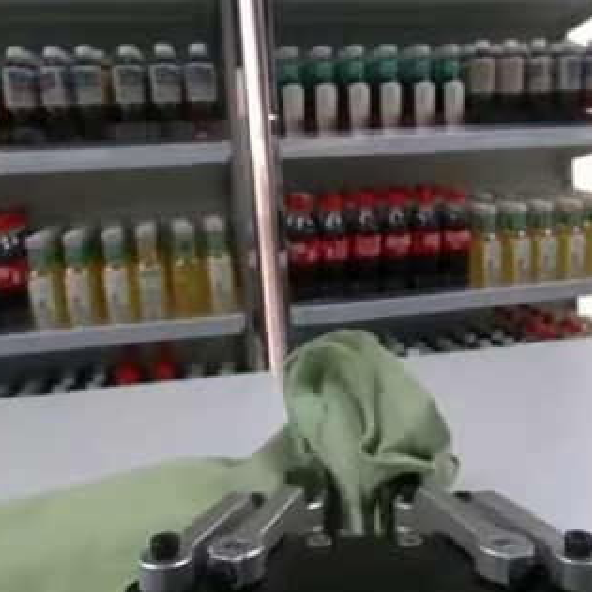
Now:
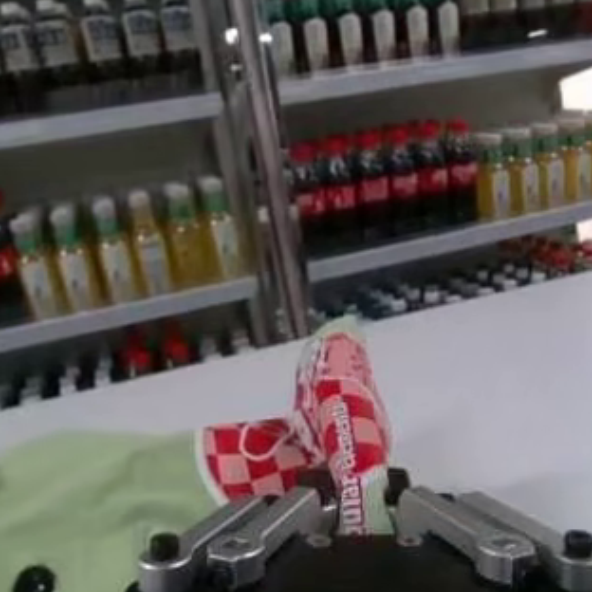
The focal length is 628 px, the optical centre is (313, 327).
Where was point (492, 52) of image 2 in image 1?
[494, 129]
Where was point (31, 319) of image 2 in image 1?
[32, 329]
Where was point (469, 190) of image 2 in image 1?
[461, 256]
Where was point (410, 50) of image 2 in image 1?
[415, 120]
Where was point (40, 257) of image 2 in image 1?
[49, 273]
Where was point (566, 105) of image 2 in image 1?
[576, 185]
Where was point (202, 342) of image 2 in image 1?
[191, 367]
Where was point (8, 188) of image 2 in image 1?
[31, 208]
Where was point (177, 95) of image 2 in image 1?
[191, 141]
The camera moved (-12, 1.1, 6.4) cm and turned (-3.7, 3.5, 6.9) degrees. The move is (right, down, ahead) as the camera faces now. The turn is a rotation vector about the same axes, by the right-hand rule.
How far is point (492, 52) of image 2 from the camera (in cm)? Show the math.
Match in image 1: (494, 129)
Lens distortion: small
Corrected for the turn = (494, 129) rotated by (3.7, -3.5, -6.9) degrees = (429, 68)
Parallax in x = 429 − 492 = -63 px
Pixels from centre = 429 − 313 = 116 px
Depth = (focal length × move right − pixels from centre × move ahead) ÷ parallax = (628 × (-12) − 116 × 6.4) ÷ (-63) = (-7536 − 742.4) ÷ (-63) = -8278.4 ÷ (-63) = 131.4 cm
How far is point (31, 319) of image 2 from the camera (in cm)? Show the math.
Match in image 1: (32, 329)
Lens distortion: small
Corrected for the turn = (32, 329) rotated by (3.7, -3.5, -6.9) degrees = (-15, 325)
Parallax in x = -15 − 31 = -46 px
Pixels from centre = -15 − 313 = -328 px
Depth = (focal length × move right − pixels from centre × move ahead) ÷ parallax = (628 × (-12) − (-328) × 6.4) ÷ (-46) = (-7536 − (-2099.2)) ÷ (-46) = -5436.8 ÷ (-46) = 118.2 cm
